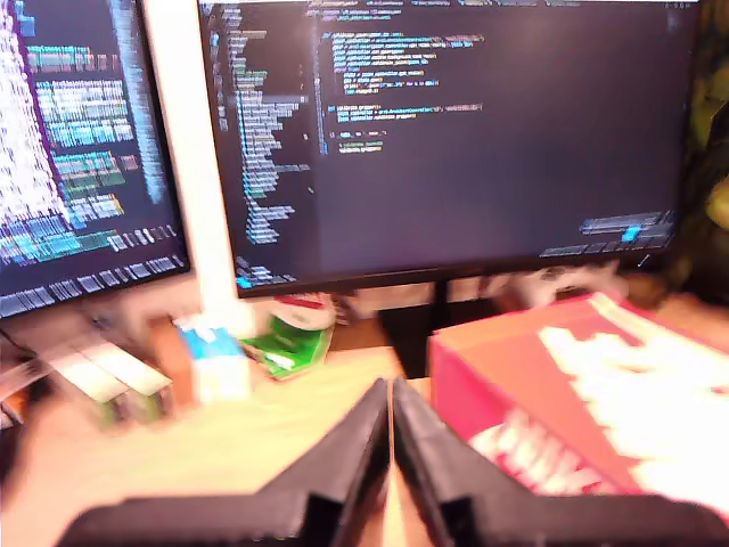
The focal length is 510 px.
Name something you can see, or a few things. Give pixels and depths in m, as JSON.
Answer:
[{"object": "blurred red box", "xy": [581, 399], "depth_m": 0.395}]

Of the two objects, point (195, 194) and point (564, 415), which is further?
point (195, 194)

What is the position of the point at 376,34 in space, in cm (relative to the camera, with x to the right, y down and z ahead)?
(-0.1, -25.3, 52.5)

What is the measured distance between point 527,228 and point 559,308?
12.1 centimetres

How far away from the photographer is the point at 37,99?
1.548ft

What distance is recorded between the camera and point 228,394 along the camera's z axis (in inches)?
23.13

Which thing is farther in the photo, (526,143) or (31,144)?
(526,143)

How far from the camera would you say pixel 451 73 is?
1.802ft

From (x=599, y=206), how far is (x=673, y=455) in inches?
14.20

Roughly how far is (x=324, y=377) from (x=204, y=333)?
15.5cm

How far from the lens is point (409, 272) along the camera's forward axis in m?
0.603

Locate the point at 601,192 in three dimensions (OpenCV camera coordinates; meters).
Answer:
(0.268, -0.110, 0.619)

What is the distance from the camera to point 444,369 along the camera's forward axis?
0.469 m

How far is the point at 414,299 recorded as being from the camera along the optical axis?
30.62 inches

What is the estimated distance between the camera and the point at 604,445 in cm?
34.7

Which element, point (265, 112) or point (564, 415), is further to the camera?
point (265, 112)

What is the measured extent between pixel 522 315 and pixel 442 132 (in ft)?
0.708

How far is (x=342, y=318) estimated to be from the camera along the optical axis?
751 millimetres
